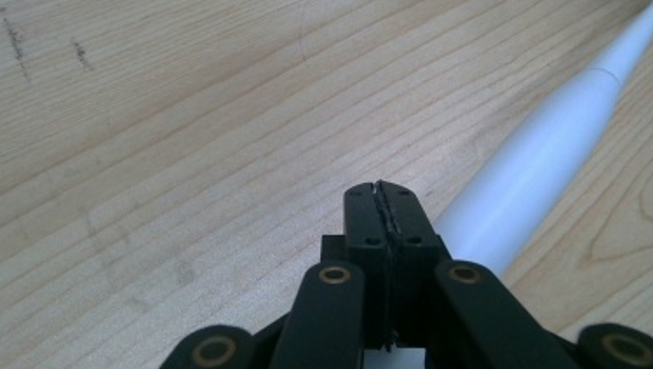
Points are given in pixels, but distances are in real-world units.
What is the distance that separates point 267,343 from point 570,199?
122mm

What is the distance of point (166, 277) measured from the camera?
12.2 cm

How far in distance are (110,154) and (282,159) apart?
6.2 cm

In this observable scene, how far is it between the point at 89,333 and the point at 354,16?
0.152m

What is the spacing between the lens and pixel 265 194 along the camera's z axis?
0.435ft

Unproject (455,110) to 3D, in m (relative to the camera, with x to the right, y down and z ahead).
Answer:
(0.050, -0.029, 0.146)

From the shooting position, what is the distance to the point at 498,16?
16.3cm

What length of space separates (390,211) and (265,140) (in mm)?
67

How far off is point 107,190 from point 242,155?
0.048m

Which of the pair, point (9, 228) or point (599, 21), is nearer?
point (9, 228)

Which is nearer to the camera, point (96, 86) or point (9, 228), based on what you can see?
point (9, 228)

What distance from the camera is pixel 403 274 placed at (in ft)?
0.252

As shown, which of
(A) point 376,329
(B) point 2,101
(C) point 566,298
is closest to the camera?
(A) point 376,329

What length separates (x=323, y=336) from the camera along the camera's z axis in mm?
57

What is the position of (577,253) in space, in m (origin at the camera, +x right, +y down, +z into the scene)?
(0.086, 0.024, 0.126)

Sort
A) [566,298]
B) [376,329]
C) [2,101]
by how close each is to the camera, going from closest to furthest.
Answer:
[376,329] → [566,298] → [2,101]

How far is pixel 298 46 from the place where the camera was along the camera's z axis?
6.14 inches

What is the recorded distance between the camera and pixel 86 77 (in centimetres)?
15.0

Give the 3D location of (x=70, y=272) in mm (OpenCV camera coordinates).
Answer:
(-83, 28, 123)

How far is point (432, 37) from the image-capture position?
15.9 cm

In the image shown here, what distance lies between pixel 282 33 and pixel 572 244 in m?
0.136

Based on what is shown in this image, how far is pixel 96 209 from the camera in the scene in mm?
130

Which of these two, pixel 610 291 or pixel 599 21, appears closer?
pixel 610 291
